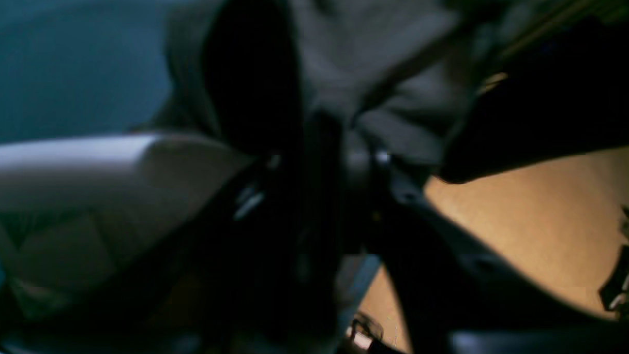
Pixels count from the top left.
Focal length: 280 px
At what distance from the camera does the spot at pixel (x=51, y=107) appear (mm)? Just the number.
166
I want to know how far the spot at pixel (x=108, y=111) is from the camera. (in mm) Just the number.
174
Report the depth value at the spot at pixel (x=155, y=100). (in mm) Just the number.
182
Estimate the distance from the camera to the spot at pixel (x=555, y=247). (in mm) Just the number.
1172
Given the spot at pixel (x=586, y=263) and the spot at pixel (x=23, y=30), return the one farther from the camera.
spot at pixel (x=586, y=263)
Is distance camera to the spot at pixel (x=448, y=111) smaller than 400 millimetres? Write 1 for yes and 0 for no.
1
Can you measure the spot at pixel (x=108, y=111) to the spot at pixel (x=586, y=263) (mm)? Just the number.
1757
